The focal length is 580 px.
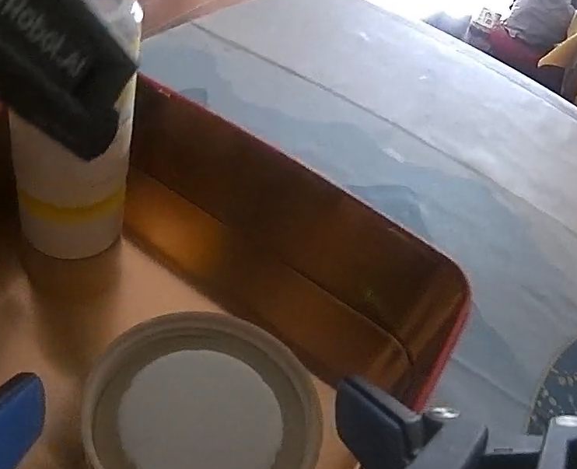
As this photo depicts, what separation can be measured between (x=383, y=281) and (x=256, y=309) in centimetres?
5.6

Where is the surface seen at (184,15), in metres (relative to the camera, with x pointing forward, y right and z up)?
(1.970, -0.356, 0.793)

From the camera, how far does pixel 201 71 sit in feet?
1.214

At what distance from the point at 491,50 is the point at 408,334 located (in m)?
2.500

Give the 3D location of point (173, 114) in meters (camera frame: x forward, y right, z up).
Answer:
(0.247, -0.050, 0.053)

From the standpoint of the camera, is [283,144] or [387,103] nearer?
[283,144]

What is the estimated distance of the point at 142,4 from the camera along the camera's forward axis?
195.7 centimetres

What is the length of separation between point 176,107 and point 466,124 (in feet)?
0.792

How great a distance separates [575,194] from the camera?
386mm

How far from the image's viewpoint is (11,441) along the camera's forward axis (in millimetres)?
100

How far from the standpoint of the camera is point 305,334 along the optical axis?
244 millimetres

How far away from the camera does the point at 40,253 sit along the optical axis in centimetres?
23.7

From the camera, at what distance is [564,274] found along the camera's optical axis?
324 millimetres

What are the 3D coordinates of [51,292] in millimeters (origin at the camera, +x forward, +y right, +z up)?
(226, -98, -24)

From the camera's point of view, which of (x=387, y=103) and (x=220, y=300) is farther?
(x=387, y=103)

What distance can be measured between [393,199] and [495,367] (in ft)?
0.367

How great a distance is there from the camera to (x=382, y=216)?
219 mm

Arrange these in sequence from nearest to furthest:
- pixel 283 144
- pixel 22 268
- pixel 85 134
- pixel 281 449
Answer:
pixel 85 134 < pixel 281 449 < pixel 22 268 < pixel 283 144

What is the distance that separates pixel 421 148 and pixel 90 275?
22.8 cm

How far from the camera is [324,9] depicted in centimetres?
47.8

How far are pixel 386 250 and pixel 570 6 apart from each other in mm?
2315

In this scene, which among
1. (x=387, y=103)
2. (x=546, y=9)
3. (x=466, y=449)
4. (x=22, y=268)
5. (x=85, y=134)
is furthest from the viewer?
(x=546, y=9)

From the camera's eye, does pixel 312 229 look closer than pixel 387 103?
Yes
